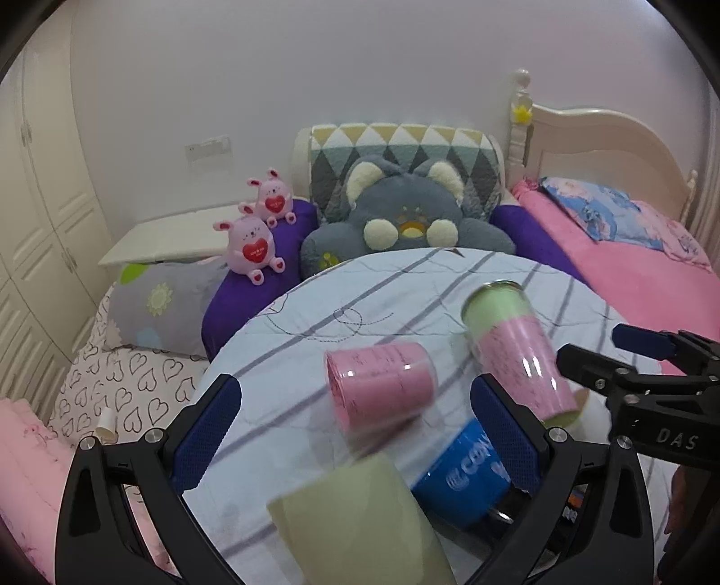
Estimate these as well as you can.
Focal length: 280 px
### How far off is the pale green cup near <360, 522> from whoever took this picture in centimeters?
9.4 centimeters.

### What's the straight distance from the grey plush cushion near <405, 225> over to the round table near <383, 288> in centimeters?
49.9 centimeters.

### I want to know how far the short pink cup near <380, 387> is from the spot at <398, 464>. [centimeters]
6.8 centimeters.

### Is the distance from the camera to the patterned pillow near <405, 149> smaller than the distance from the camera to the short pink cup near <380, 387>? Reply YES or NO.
NO.

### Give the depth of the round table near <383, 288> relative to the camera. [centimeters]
31.3 centimeters.

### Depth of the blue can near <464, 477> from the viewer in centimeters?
11.6 centimeters.

